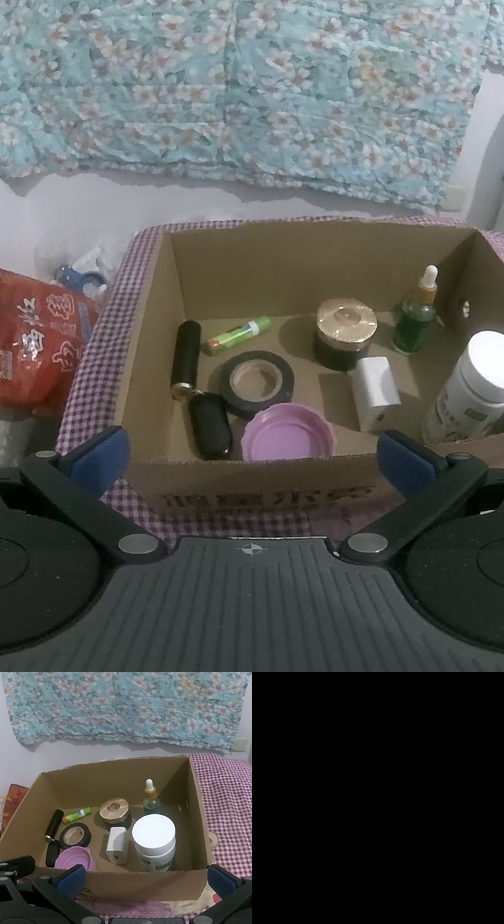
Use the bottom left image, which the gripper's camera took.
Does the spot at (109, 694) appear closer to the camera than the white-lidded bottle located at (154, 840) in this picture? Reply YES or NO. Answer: NO
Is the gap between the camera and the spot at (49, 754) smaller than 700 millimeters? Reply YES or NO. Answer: NO
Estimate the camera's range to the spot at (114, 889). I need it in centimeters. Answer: Along the camera's viewing axis, the spot at (114, 889) is 20.7 centimeters out.
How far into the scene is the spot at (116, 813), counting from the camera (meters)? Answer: The spot at (116, 813) has a depth from the camera of 0.326 meters.
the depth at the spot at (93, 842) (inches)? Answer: Relative to the camera, the spot at (93, 842) sits at a depth of 13.3 inches.
